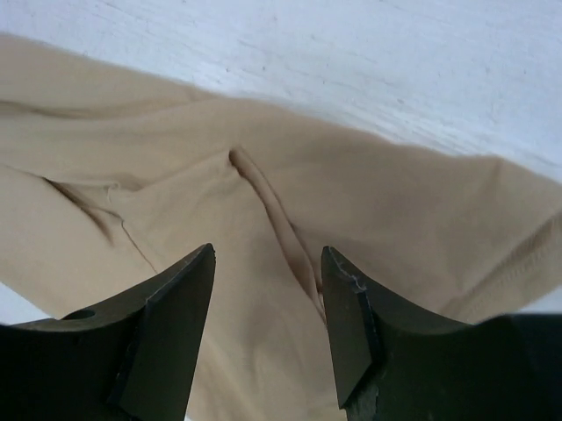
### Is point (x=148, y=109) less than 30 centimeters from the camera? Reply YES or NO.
YES

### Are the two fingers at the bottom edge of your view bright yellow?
No, they're black.

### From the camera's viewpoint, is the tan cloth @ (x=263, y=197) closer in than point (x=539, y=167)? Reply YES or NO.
NO

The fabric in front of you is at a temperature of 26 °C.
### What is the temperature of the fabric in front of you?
26 °C

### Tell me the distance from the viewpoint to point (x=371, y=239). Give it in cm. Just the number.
19.9

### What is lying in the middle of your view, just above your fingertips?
A piece of tan fabric.

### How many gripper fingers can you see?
You can see two gripper fingers.

